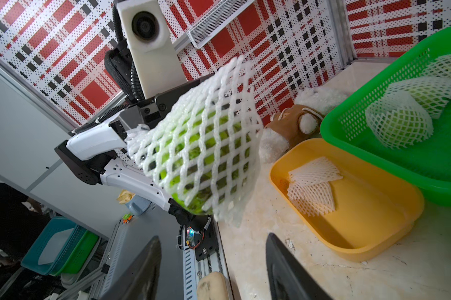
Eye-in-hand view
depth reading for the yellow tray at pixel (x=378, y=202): 32.2 centimeters.
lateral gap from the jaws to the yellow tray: Right 31.5 centimeters.
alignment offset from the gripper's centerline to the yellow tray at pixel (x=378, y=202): Right 31.5 centimeters and down 13.9 centimeters.
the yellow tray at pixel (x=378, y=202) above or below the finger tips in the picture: Above.
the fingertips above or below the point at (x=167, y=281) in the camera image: Above.
